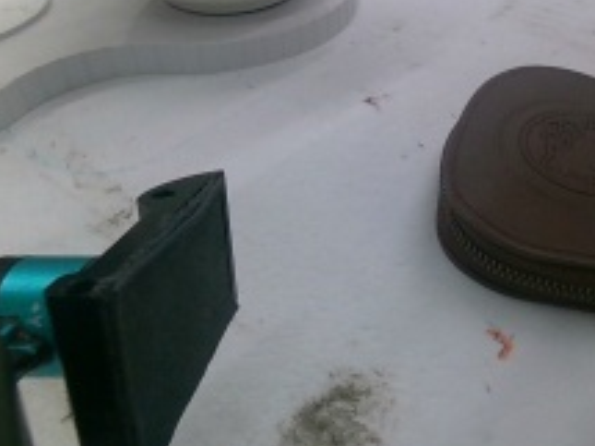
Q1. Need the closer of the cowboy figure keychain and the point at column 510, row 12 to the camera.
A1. No cowboy figure keychain visible.

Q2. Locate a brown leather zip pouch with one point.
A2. column 571, row 181

